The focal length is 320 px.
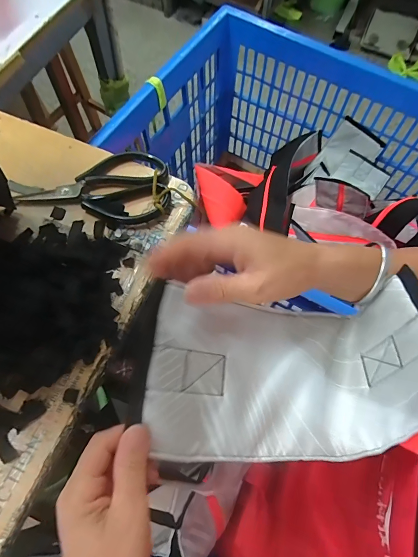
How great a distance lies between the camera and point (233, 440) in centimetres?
24.5

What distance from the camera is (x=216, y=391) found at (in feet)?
0.83

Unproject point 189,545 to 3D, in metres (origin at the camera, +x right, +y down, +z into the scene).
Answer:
(-0.023, 0.330, 0.365)

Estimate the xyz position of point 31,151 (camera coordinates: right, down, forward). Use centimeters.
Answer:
(-22.2, -15.6, 42.7)

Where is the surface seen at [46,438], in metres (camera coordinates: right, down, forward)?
(-0.146, 0.146, 0.284)

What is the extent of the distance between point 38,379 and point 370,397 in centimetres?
29.9

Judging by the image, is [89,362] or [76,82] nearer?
[89,362]

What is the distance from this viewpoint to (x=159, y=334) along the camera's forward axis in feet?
0.80

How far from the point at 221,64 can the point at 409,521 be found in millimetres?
1017

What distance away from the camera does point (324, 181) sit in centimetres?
75.6

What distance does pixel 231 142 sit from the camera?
1.14 m

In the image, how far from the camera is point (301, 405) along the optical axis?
0.856ft

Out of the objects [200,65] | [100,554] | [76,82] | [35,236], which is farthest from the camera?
[76,82]

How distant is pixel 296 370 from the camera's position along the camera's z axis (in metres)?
0.28

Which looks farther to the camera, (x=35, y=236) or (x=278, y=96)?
(x=278, y=96)

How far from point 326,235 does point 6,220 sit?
64.8cm

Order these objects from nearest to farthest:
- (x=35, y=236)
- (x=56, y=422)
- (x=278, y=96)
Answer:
(x=56, y=422)
(x=35, y=236)
(x=278, y=96)

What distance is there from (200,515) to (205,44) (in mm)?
962

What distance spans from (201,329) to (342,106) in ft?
2.76

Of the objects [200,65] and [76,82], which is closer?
[200,65]

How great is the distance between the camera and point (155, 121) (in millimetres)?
804

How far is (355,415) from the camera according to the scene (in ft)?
0.82

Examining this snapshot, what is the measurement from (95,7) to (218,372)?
72.5cm
